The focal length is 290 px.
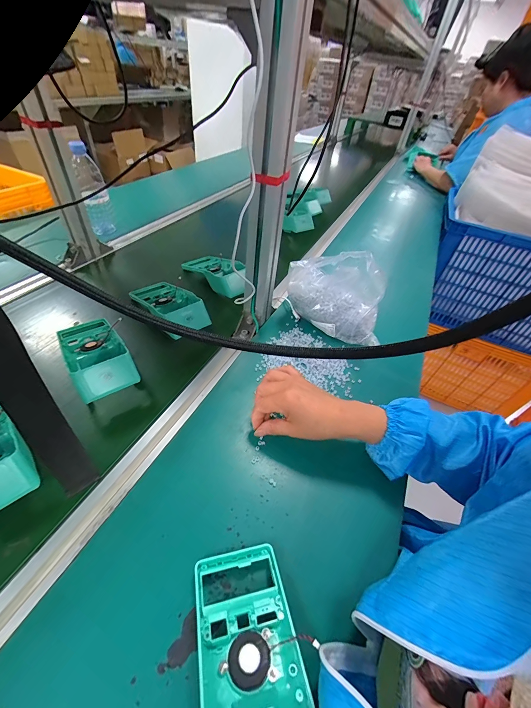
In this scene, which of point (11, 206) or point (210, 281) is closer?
point (210, 281)

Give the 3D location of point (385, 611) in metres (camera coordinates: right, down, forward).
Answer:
(0.089, 0.191, 0.215)

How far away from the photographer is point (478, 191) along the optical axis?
0.96 metres

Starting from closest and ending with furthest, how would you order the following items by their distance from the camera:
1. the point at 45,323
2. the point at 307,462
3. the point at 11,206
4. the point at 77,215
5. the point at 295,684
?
1. the point at 295,684
2. the point at 307,462
3. the point at 45,323
4. the point at 77,215
5. the point at 11,206

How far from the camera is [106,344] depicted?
47.3 centimetres

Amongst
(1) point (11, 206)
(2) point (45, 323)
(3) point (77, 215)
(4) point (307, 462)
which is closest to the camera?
(4) point (307, 462)

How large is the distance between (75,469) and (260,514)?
0.674 ft

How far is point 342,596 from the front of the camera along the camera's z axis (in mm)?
290

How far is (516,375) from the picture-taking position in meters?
1.19

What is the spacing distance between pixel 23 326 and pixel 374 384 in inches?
25.00

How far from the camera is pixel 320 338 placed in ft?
1.83

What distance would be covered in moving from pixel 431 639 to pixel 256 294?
0.45 meters

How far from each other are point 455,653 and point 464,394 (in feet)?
4.72

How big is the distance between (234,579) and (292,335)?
37.8cm

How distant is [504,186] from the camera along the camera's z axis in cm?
91.2

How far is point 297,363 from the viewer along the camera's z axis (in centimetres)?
51.1

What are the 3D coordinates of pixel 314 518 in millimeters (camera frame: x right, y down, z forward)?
(57, 194, 343)

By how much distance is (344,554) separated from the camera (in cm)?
32.0

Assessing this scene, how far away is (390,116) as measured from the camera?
2093mm

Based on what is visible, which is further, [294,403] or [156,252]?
[156,252]

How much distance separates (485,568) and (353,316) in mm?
421

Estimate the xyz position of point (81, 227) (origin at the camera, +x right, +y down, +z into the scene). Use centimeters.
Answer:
(-39.7, -27.3, 62.9)
